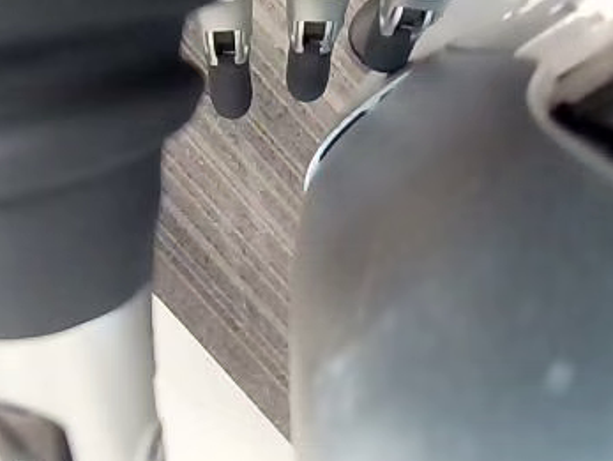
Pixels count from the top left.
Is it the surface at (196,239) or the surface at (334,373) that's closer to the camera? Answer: surface at (334,373)
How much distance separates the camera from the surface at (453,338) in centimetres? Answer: 6.8
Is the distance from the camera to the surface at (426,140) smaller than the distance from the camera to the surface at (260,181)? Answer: Yes
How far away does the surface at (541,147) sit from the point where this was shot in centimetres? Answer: 8.0
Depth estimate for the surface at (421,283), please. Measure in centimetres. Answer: 7.5
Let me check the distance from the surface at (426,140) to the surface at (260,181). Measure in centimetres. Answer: 49.2
